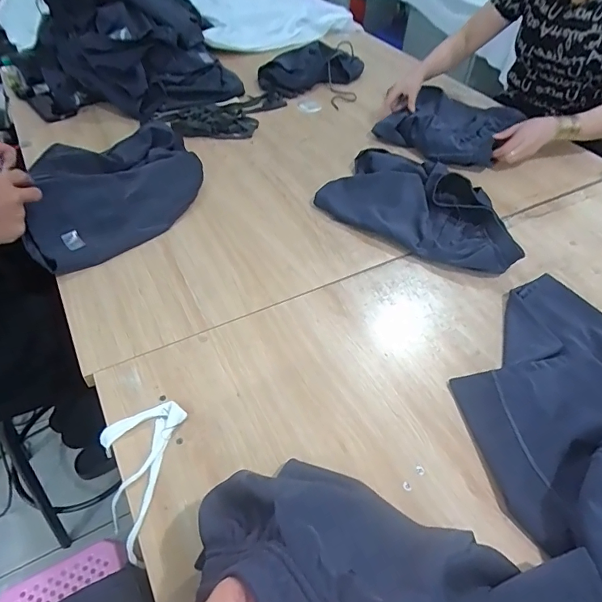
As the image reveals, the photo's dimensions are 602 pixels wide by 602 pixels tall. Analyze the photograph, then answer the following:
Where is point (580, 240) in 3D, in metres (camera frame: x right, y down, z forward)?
(0.522, -0.113, 0.811)

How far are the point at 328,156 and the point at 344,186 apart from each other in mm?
177

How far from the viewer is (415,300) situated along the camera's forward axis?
0.698 m

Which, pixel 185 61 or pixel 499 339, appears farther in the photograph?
pixel 185 61

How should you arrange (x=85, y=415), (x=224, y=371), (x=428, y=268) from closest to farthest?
(x=224, y=371) < (x=428, y=268) < (x=85, y=415)

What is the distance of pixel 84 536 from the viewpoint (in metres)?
1.118

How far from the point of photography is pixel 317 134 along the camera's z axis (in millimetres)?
1052

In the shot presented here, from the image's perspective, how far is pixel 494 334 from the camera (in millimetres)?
654

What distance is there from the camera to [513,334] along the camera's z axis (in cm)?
64.3

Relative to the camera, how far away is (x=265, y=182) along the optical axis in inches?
33.79

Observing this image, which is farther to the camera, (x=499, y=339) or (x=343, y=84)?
(x=343, y=84)

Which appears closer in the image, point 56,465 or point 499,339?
point 499,339

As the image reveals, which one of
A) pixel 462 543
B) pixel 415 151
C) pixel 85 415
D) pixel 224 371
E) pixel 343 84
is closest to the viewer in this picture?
pixel 462 543

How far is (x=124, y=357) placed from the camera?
1.974 ft

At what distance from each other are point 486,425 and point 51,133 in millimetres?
1128

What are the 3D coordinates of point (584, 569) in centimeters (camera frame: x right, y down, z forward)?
(25.9, 24.6, 39.7)

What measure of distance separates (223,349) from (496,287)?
457 millimetres

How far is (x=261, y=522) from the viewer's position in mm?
339

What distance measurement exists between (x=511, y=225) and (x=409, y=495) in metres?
0.572

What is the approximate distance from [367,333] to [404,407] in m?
0.129

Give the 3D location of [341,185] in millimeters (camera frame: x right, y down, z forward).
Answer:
(81, -231, 870)

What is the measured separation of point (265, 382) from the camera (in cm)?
58.3

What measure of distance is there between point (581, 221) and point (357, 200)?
439mm
